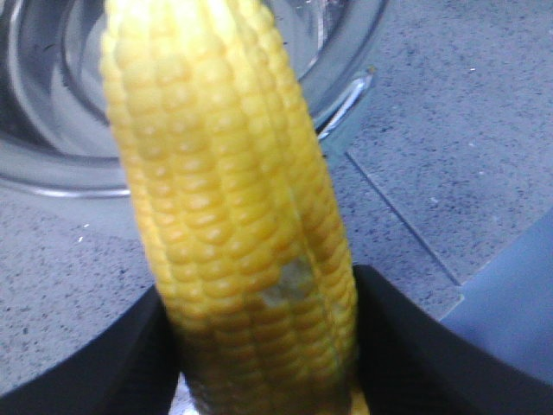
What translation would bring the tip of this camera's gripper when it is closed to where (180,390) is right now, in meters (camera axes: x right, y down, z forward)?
(-0.033, 0.045, 0.038)

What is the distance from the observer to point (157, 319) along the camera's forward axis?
0.300 ft

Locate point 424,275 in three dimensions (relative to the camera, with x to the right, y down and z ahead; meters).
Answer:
(0.100, 0.055, 0.271)

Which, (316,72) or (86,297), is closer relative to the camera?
(316,72)

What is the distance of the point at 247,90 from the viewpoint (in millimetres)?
79

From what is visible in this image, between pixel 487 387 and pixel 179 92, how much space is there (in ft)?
0.224

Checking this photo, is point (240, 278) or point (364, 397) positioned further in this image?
point (364, 397)

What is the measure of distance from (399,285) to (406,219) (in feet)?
0.142

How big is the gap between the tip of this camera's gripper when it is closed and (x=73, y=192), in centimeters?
8.4

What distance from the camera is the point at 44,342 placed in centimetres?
26.6

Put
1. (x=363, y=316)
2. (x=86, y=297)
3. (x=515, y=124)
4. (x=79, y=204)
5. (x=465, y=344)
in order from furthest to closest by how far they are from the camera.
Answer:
(x=515, y=124)
(x=86, y=297)
(x=79, y=204)
(x=363, y=316)
(x=465, y=344)

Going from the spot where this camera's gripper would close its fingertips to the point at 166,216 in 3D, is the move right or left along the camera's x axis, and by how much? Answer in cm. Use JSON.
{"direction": "left", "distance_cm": 2.0}

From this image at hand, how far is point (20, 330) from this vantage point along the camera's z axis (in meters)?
0.267

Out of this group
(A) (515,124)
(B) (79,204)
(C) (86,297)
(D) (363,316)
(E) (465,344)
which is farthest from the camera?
(A) (515,124)

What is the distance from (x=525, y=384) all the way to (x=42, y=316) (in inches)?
10.92

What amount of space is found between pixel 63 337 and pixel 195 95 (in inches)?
9.72

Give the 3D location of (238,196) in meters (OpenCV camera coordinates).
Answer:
(-0.005, 0.002, 0.080)

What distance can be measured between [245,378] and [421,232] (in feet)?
0.702

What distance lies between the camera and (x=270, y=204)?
0.269ft

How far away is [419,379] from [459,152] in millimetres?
247

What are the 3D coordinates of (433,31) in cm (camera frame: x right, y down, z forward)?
(12.1, -11.4, 31.1)

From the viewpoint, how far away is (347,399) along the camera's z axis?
0.322ft

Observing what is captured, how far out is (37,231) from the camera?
28.1cm

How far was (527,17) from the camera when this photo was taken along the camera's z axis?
314mm

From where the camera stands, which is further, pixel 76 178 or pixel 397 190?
pixel 397 190

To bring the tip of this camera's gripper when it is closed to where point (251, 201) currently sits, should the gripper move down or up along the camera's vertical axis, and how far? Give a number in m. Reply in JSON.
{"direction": "up", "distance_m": 0.028}

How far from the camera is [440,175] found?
0.286 m
